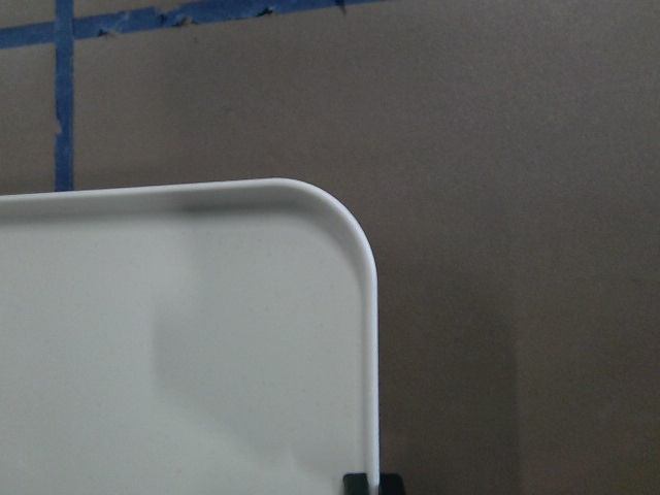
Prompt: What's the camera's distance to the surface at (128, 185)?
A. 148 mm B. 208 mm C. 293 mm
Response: B

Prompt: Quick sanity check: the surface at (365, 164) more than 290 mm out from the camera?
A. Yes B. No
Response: B

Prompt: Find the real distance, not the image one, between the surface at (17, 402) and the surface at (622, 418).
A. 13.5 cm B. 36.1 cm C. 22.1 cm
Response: C

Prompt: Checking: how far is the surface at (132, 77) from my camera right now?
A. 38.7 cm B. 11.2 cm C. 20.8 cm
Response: C

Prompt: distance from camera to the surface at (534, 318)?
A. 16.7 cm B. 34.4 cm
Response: A

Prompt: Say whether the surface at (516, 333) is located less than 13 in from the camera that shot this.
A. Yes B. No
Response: A

